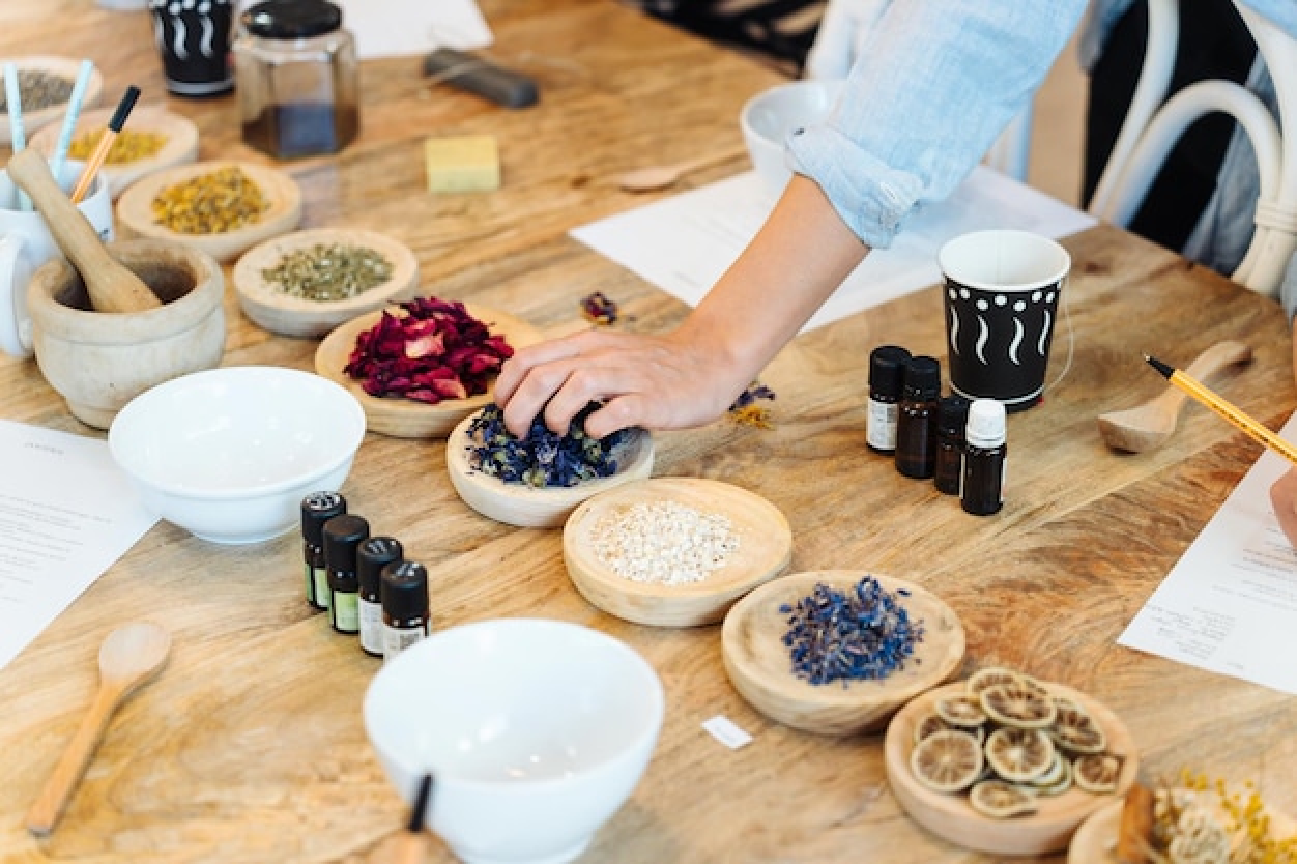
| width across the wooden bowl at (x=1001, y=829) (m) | 0.1 |
